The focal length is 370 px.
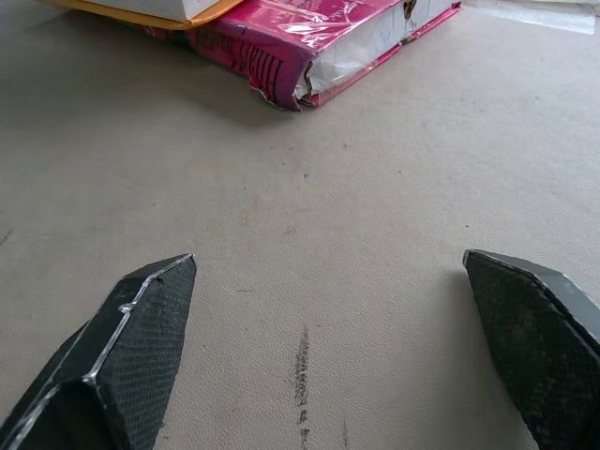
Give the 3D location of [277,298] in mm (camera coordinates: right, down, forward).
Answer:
(-5, 21, 106)

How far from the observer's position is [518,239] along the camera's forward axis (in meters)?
0.11

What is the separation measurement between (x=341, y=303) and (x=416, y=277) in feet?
0.08

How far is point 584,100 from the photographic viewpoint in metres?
0.15

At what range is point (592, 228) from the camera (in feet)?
0.36

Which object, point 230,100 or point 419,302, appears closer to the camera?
point 419,302

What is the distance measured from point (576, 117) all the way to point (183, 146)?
0.15m

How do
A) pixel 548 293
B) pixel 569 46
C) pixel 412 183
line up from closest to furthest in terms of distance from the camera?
pixel 548 293 < pixel 412 183 < pixel 569 46

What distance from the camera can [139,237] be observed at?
4.63 inches

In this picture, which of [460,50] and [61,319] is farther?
[460,50]

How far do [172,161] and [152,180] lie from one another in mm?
11

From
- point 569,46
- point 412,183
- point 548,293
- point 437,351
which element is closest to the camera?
point 548,293

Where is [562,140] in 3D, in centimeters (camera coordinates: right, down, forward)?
(9.9, -3.2, 13.5)

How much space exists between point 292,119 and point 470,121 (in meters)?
0.07

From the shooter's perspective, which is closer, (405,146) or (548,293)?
(548,293)

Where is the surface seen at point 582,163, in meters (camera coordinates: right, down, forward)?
(0.100, -0.022, 0.127)

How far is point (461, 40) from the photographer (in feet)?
0.61

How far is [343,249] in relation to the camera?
10.9cm

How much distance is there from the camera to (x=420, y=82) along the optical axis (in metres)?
0.16

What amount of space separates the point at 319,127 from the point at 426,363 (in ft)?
0.32

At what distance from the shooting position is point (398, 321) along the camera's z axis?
9.9 cm

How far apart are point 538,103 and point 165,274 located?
0.16m

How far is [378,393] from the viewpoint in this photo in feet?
0.29
